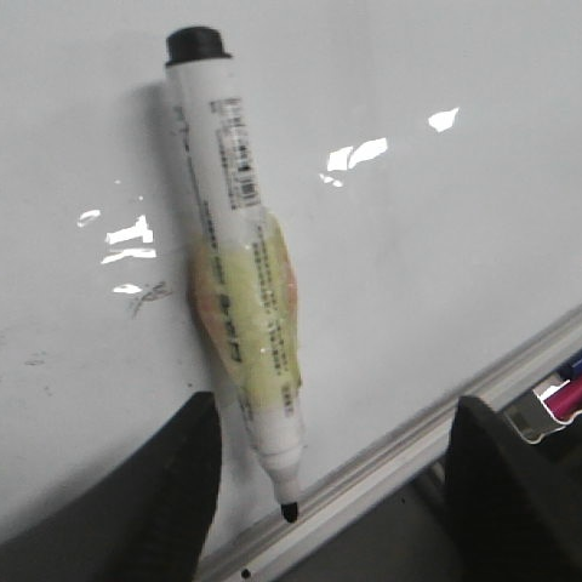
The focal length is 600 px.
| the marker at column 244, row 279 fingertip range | 5 centimetres |
